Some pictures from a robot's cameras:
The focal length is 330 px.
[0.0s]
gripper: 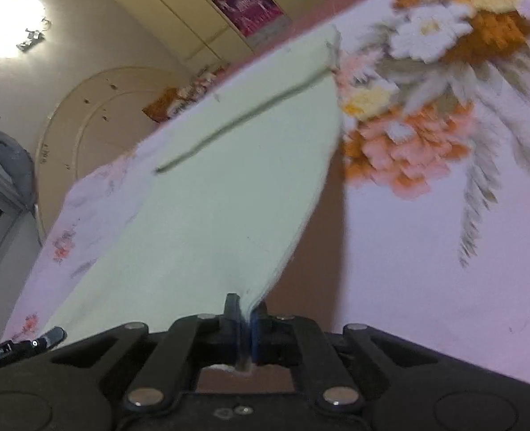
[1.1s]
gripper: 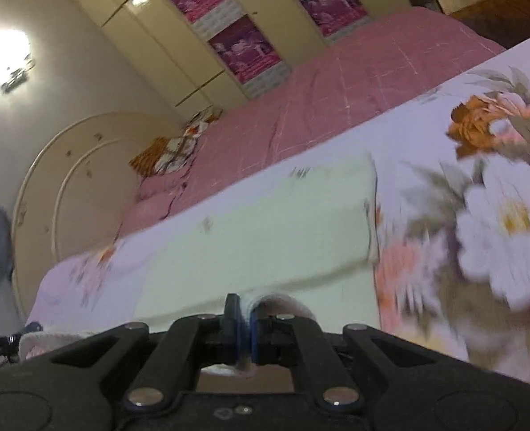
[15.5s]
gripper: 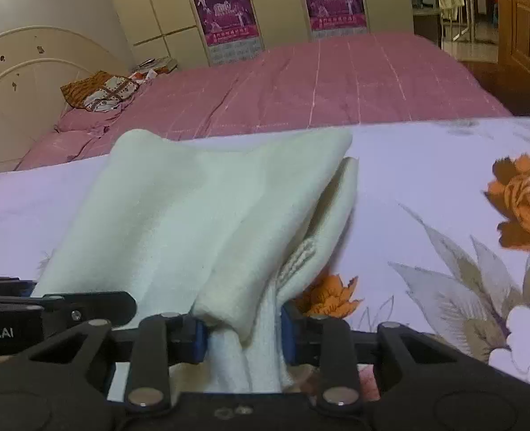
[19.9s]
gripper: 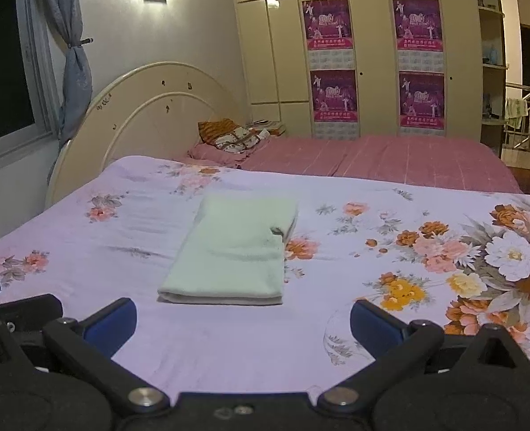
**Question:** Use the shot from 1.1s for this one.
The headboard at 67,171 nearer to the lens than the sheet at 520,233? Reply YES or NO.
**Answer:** NO

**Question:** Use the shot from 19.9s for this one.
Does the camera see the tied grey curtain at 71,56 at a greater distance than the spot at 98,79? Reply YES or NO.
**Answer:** NO

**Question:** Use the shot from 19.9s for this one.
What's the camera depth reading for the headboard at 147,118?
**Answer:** Around 1.689 m

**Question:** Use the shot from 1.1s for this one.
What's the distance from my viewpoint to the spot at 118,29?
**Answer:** Around 2.165 m

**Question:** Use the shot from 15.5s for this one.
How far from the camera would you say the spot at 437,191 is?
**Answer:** Around 0.229 m

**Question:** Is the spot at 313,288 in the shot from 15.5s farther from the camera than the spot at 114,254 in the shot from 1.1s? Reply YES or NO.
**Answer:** NO

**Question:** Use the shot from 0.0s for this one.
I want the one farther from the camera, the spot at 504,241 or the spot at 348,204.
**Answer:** The spot at 348,204

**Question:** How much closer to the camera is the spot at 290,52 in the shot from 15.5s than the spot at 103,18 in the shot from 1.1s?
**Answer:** 0.552 m

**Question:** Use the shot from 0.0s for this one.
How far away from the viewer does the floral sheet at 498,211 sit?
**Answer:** Around 0.158 m

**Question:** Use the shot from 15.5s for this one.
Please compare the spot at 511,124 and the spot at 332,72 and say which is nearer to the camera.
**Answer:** The spot at 511,124

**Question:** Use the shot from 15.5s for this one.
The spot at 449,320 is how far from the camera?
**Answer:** Around 0.155 m

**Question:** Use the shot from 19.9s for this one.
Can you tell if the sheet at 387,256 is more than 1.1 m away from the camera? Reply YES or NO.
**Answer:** NO

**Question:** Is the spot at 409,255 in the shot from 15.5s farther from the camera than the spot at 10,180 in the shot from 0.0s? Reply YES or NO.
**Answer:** NO

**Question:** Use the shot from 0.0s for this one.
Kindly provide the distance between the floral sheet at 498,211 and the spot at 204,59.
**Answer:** Around 2.923 m

